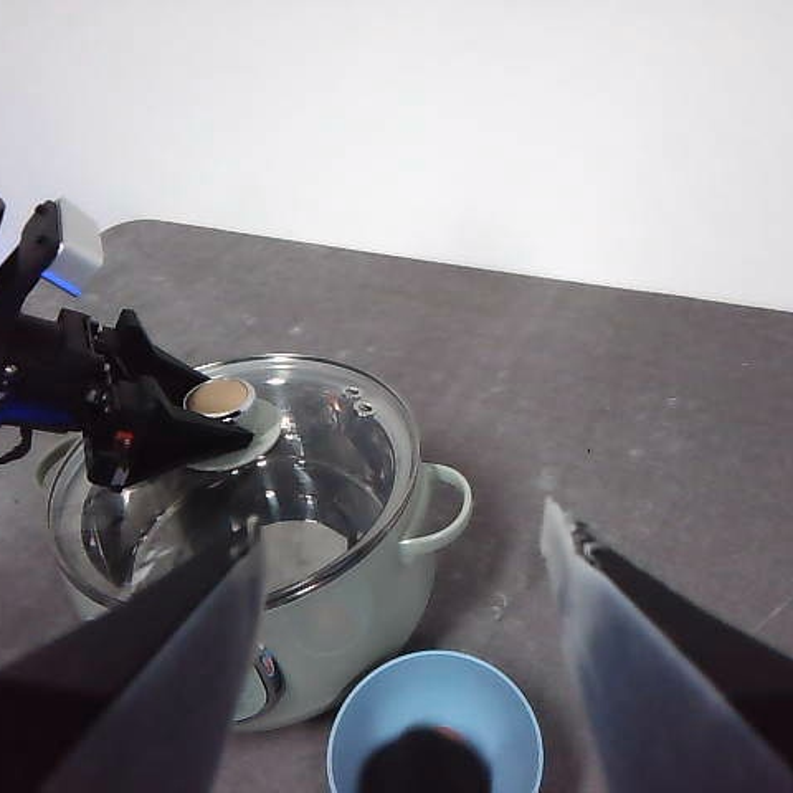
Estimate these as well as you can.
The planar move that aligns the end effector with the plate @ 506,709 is 5.7 centimetres to the right and 26.2 centimetres down.
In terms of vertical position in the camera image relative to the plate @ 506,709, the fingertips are further up.
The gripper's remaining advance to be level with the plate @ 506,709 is 22.9 centimetres.
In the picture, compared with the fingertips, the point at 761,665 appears lower.
